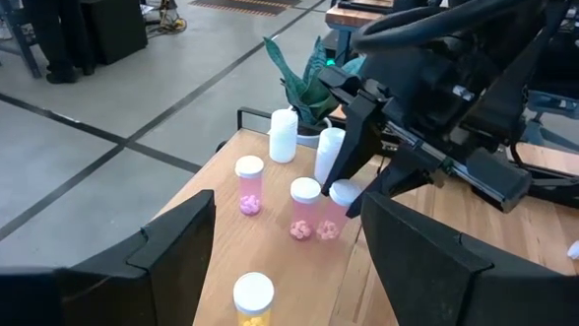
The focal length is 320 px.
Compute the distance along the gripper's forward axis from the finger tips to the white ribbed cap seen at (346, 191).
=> 15.6cm
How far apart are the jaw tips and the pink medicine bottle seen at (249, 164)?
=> 19.6cm
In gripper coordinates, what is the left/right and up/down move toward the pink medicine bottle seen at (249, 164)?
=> 2.6cm left, then 6.0cm down
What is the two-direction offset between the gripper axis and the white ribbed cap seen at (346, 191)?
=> 6.0cm right, then 7.3cm down
